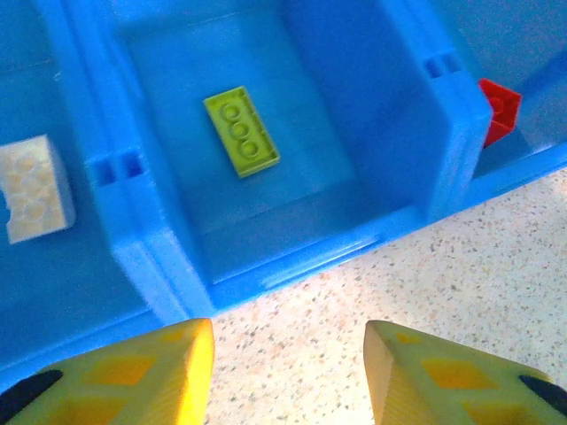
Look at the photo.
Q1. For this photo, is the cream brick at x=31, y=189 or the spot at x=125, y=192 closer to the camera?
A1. spot at x=125, y=192

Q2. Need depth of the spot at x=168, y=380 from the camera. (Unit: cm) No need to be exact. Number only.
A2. 6

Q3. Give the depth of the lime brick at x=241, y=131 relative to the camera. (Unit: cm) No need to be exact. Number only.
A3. 25

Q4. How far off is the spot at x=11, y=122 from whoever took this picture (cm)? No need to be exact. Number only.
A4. 24

